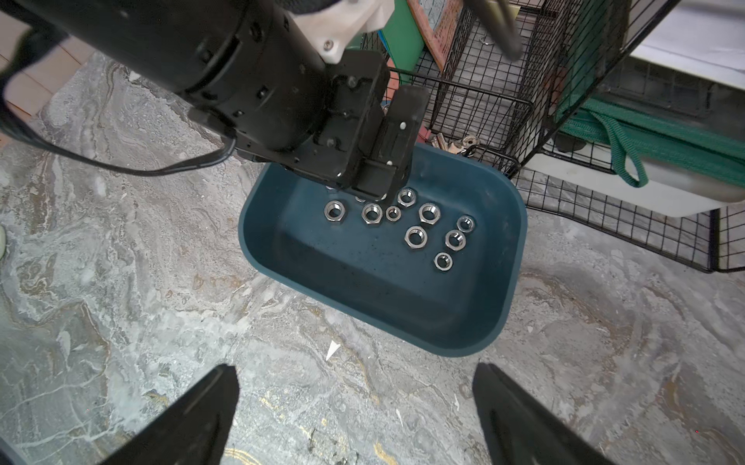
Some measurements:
Give the horizontal offset in the image from the fingertips to the silver nut at x=415, y=238. (Unit: cm)
Estimate: 6.2 centimetres to the right.
How far forward is the silver nut at x=415, y=238, measured from the fingertips along where the gripper points (cm)?
Roughly 19.8 centimetres.
